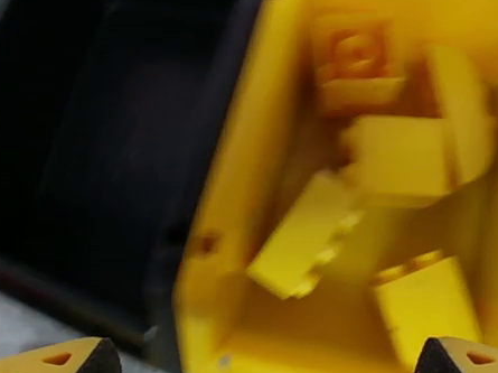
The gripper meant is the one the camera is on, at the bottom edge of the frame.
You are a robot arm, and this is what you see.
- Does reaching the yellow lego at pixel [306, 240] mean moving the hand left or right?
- Right.
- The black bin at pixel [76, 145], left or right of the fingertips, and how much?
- Left: 9.9 centimetres.
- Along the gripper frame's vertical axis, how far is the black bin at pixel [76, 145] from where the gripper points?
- Down: 2.8 centimetres.
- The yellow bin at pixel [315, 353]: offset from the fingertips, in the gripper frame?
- Right: 1.9 centimetres, down: 7.5 centimetres, forward: 5.7 centimetres.
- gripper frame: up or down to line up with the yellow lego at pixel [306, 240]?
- Down.
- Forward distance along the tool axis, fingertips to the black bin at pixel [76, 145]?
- Roughly 14.6 centimetres.
